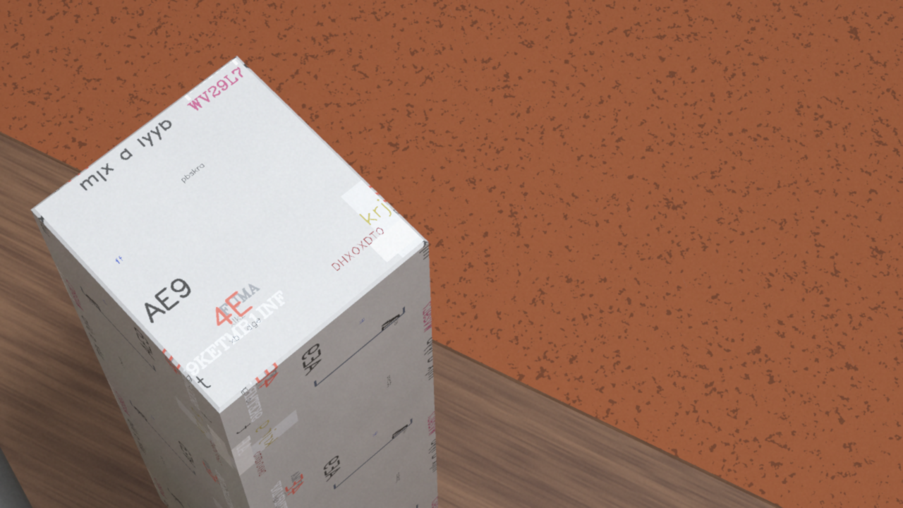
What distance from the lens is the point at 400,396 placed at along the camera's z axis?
494mm

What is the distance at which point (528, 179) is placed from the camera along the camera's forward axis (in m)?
1.686

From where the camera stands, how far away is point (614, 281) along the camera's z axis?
1.639 m

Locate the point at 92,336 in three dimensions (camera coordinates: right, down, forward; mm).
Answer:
(-97, 22, 493)

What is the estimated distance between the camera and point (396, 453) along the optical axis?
527 mm

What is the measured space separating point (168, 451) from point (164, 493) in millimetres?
82

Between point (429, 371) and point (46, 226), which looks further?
point (429, 371)

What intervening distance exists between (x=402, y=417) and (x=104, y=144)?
49.01 inches

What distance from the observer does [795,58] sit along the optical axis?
68.61 inches

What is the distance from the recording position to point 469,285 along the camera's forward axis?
1.638 meters

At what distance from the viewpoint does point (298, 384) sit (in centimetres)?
43.3

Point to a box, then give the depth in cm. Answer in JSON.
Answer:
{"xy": [252, 307], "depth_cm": 42.1}

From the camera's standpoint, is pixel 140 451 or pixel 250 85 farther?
pixel 140 451

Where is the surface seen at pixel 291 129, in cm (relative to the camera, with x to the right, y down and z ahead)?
(-3.9, -3.0, 44.3)

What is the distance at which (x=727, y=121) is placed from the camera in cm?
171.2

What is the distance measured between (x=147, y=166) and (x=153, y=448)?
0.444 feet

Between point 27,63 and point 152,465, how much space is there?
1.233 metres

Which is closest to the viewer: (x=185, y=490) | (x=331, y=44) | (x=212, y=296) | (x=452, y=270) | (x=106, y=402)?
(x=212, y=296)
